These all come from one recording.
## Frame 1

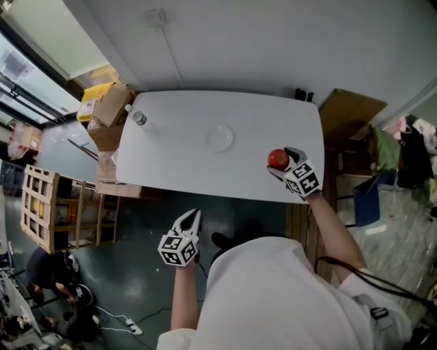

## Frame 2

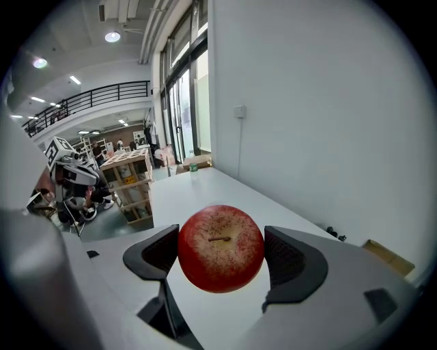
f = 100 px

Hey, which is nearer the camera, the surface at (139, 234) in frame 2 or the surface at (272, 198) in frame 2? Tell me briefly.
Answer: Pretty sure it's the surface at (139, 234) in frame 2.
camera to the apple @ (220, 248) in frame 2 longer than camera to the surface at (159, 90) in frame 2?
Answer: no
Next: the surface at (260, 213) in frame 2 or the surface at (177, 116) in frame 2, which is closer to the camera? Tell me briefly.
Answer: Looks like the surface at (260, 213) in frame 2.
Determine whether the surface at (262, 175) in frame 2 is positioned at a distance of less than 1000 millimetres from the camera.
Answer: yes
